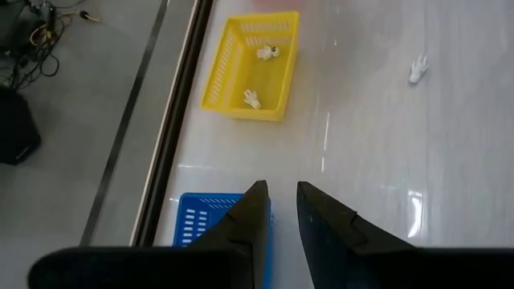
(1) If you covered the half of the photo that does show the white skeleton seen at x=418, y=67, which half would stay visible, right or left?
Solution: Left.
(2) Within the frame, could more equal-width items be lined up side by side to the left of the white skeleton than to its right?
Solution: Yes.
